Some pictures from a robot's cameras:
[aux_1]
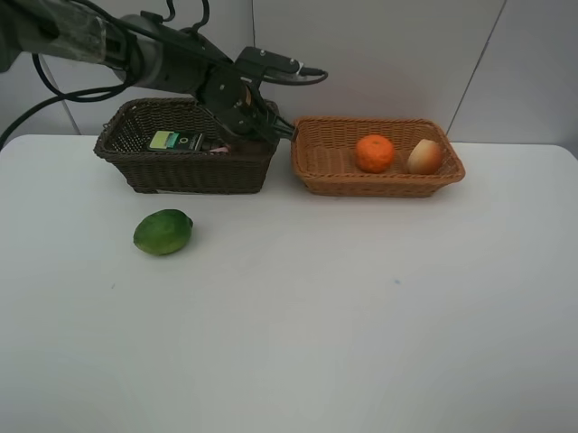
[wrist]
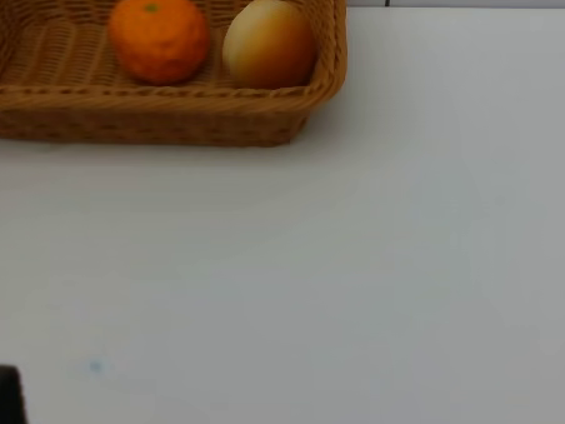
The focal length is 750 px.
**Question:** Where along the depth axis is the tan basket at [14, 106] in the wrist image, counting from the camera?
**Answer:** 49.6 cm

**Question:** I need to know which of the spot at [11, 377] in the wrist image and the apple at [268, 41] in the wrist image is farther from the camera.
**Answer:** the apple at [268, 41] in the wrist image

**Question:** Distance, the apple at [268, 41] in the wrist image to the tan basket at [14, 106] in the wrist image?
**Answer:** 17.4 cm

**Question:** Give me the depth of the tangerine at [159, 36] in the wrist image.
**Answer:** 55.5 cm

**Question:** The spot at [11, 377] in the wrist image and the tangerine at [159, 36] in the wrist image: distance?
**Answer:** 46.8 cm

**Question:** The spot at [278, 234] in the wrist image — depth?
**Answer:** 49.9 cm

